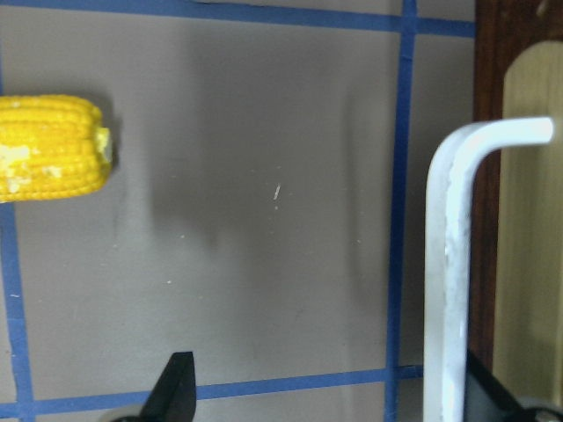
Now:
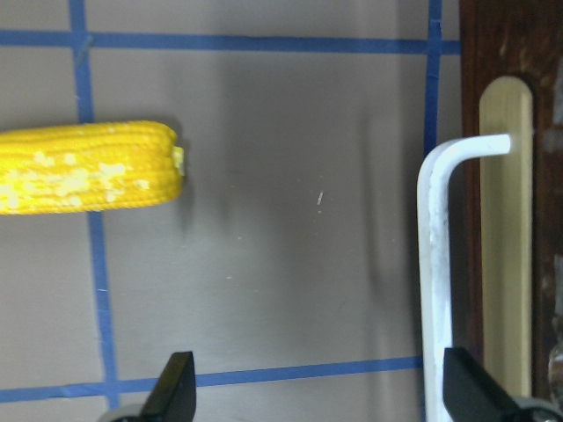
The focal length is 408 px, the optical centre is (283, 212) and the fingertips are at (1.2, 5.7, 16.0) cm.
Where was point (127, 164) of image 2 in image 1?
[34, 147]
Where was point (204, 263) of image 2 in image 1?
[139, 265]
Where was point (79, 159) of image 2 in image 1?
out of view
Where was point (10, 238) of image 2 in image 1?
out of view
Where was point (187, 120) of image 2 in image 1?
[120, 97]
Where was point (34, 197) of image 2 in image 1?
out of view
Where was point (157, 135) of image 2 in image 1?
[74, 113]
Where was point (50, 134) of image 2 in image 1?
out of view
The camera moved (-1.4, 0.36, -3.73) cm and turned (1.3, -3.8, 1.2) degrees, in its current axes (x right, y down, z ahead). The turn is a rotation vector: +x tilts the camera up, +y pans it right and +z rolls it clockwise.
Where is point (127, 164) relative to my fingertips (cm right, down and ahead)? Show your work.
In image 1: (34, 147)
Lens distortion: small
Corrected for the turn = (34, 147) rotated by (-1.3, 3.8, -1.2) degrees = (69, 163)
Disparity in x = 69 − 127 = -58 px
Pixels from centre = 69 − 283 = -214 px
Depth = (focal length × move right − pixels from centre × move ahead) ÷ disparity = (408 × (-1.4) − (-214) × (-3.73)) ÷ (-58) = (-571.2 − 798.22) ÷ (-58) = -1369.42 ÷ (-58) = 23.6 cm
Right of the camera = (x − centre x) × depth ÷ focal length = (127 − 283) × 23.6 ÷ 408 = -9.0 cm
Down from the camera = (y − centre y) × depth ÷ focal length = (164 − 212) × 23.6 ÷ 408 = -2.8 cm
From the fingertips = (right, down, depth) − fingertips = (-9.0, -2.8, 23.6) − (1.2, 5.7, 16.0) = (-10.2, -8.5, 7.6) cm
Would closing now pinch that exact spot? no
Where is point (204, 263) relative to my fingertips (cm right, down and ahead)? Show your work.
In image 1: (139, 265)
Lens distortion: small
Corrected for the turn = (139, 265) rotated by (-1.3, 3.8, -1.2) degrees = (170, 276)
Disparity in x = 170 − 204 = -34 px
Pixels from centre = 170 − 283 = -113 px
Depth = (focal length × move right − pixels from centre × move ahead) ÷ disparity = (408 × (-1.4) − (-113) × (-3.73)) ÷ (-34) = (-571.2 − 421.49) ÷ (-34) = -992.69 ÷ (-34) = 29.2 cm
Right of the camera = (x − centre x) × depth ÷ focal length = (204 − 283) × 29.2 ÷ 408 = -5.7 cm
Down from the camera = (y − centre y) × depth ÷ focal length = (263 − 212) × 29.2 ÷ 408 = 3.6 cm
From the fingertips = (right, down, depth) − fingertips = (-5.7, 3.6, 29.2) − (1.2, 5.7, 16.0) = (-6.9, -2.1, 13.2) cm
Would closing now pinch that exact spot? no
